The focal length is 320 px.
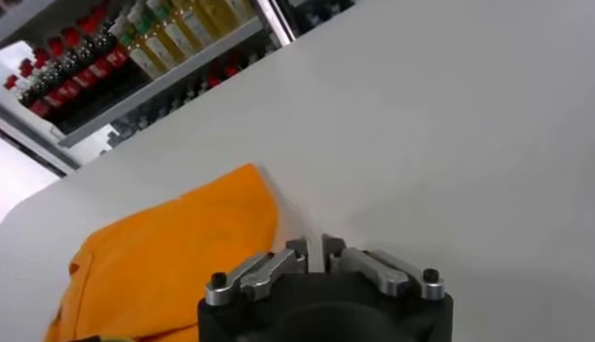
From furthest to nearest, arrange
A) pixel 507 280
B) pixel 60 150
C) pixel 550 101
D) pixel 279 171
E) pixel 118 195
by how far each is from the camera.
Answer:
pixel 60 150
pixel 118 195
pixel 279 171
pixel 550 101
pixel 507 280

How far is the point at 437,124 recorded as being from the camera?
291 mm

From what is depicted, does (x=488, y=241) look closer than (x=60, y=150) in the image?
Yes

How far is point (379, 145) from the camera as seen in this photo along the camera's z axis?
310 millimetres

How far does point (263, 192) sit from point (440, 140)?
18.2 centimetres

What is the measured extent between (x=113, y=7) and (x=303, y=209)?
49.54 inches

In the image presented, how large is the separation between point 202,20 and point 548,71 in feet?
3.223

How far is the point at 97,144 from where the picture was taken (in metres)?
1.964

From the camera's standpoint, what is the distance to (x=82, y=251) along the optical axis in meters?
0.432

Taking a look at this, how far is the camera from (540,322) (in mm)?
170

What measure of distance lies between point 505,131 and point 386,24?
26.0 centimetres

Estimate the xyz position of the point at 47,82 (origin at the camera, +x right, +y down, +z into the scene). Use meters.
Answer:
(-0.832, -0.294, 1.091)

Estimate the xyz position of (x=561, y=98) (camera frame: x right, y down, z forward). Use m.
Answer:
(0.208, -0.057, 0.247)

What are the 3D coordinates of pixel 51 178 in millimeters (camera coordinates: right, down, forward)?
(-1614, 52, 2142)

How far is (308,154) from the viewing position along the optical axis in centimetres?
35.4

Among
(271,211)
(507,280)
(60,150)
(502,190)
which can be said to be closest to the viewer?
(507,280)

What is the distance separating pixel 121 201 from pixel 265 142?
0.849 ft

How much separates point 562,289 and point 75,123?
4.651 feet

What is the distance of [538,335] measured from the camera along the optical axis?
0.167 meters

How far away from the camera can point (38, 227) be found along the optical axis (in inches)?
23.18

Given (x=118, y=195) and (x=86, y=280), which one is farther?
(x=118, y=195)

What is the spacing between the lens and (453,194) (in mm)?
242

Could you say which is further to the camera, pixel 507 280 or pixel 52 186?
pixel 52 186
